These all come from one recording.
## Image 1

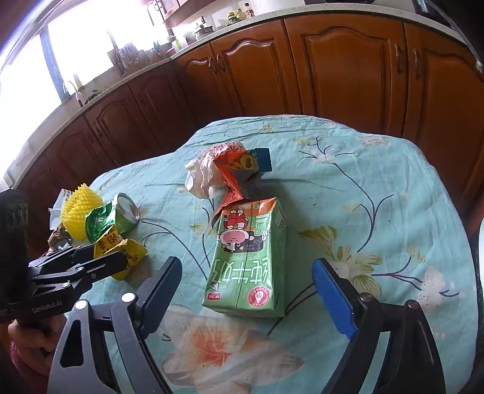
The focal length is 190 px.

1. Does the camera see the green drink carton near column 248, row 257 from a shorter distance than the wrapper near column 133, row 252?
yes
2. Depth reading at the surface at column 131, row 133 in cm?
99.9
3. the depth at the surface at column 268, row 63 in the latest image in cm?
63.9
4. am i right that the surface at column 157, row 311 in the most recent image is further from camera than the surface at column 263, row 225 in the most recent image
no
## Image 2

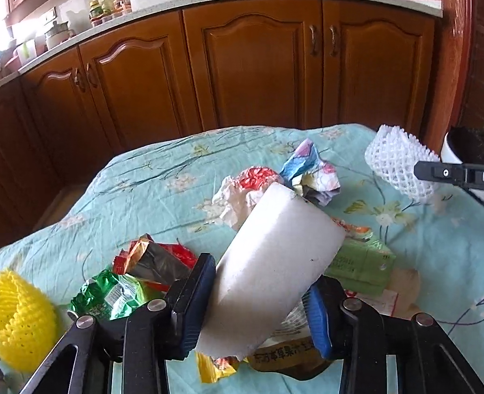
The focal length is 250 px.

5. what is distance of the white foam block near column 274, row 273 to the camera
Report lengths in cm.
8.9
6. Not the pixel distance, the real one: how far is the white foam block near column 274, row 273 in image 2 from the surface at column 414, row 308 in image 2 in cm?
17.3
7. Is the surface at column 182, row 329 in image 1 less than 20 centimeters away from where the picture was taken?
yes
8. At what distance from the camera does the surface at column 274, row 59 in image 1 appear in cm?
60.5
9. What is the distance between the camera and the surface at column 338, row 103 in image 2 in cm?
82.0
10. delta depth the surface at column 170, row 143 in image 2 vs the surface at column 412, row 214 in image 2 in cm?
31.7
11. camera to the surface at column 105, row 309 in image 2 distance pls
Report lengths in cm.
17.8
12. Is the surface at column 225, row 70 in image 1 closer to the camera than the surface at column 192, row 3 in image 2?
no
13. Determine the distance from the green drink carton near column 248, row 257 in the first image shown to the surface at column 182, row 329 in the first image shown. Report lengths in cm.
8.4
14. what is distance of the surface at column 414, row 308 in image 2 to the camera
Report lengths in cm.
16.6
